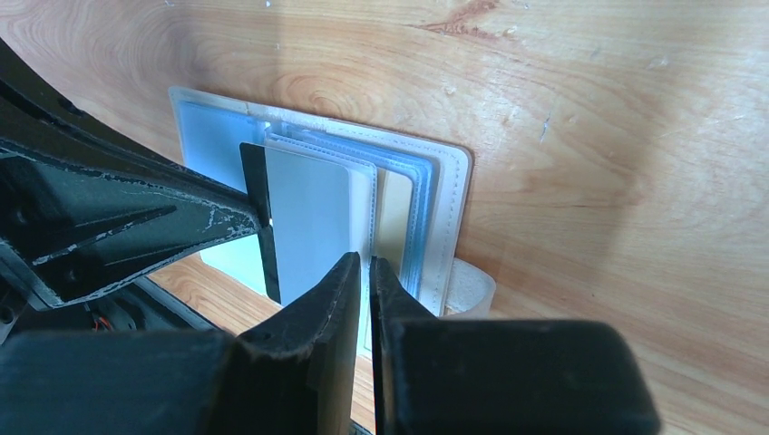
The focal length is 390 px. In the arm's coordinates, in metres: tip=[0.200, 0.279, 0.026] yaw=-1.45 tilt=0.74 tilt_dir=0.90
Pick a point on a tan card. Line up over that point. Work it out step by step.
Tan card: pixel (394, 213)
Going straight down, the gripper lands at: (386, 247)
Gap right in the image ≈ 0.009 m
Gap up in the image ≈ 0.020 m
Image right, in the arm's axes = (cos(yaw), sin(yaw)) = (cos(-1.45), sin(-1.45)) = (0.121, -0.993)
Image up, in the arm's axes = (-sin(yaw), cos(yaw)) = (0.993, 0.121)
Move = gap right × image right + gap up × image up = 0.009 × (0.121, -0.993) + 0.020 × (0.993, 0.121) = (0.021, -0.007) m
Target = tip + move = (0.200, 0.279) + (0.021, -0.007) = (0.221, 0.272) m
Length of the move = √(0.021² + (-0.007)²) = 0.022 m
Lined up to begin with (within 0.02 m)? 0.022 ≥ 0.02, so no
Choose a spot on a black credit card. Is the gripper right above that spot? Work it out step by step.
Black credit card: pixel (295, 211)
Going straight down, the gripper lands at: (386, 247)
Gap right in the image ≈ -0.039 m
Gap up in the image ≈ 0.012 m
Image right, in the arm's axes = (cos(yaw), sin(yaw)) = (cos(-1.45), sin(-1.45)) = (0.121, -0.993)
Image up, in the arm's axes = (-sin(yaw), cos(yaw)) = (0.993, 0.121)
Move = gap right × image right + gap up × image up = -0.039 × (0.121, -0.993) + 0.012 × (0.993, 0.121) = (0.007, 0.040) m
Target = tip + move = (0.200, 0.279) + (0.007, 0.040) = (0.207, 0.319) m
Length of the move = √(0.007² + 0.040²) = 0.041 m
Lined up (within 0.02 m)? 0.041 ≥ 0.02, so no
